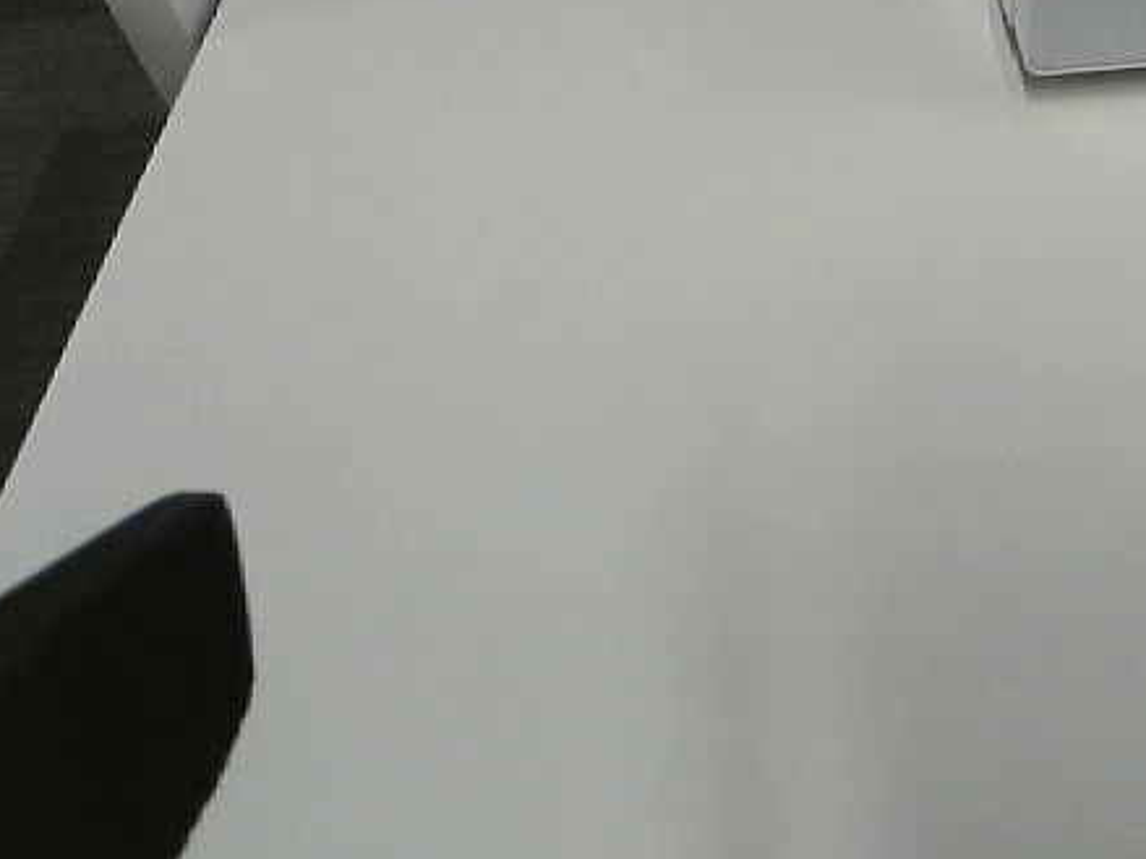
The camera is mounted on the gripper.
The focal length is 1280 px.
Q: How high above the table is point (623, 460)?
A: approximately 0.0 cm
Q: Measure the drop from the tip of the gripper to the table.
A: approximately 24.6 cm
